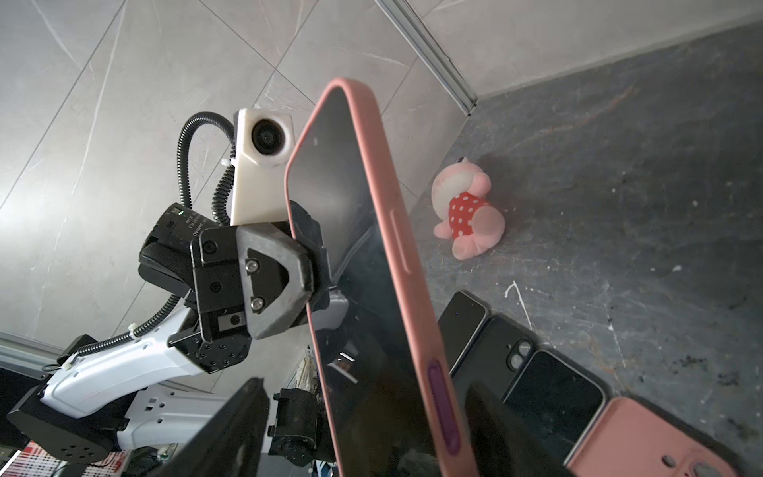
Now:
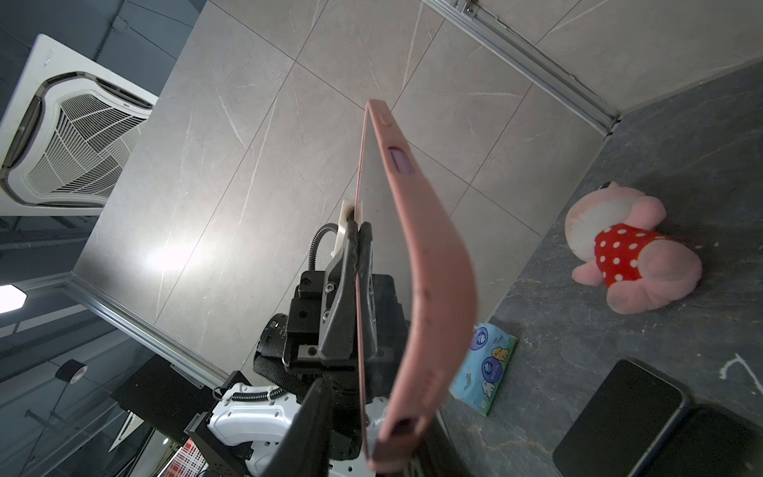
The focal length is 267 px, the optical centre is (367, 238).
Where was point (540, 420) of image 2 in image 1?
hidden
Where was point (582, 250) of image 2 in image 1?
[441, 211]
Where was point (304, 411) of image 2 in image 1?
on the gripper
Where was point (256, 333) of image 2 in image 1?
[123, 304]
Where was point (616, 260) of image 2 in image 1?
[460, 220]
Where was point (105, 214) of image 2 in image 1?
out of view
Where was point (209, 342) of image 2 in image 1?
[49, 321]
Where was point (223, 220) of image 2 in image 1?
[52, 165]
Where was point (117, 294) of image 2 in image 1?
out of view
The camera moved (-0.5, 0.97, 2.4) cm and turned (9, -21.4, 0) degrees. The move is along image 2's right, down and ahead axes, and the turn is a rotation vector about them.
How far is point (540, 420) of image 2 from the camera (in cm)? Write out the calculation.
Match in image 1: hidden, so can't triangulate
Depth ≈ 37.1 cm
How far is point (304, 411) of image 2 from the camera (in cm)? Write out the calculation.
Match in image 1: it moves with the camera, so can't triangulate
Depth ≈ 7.7 cm
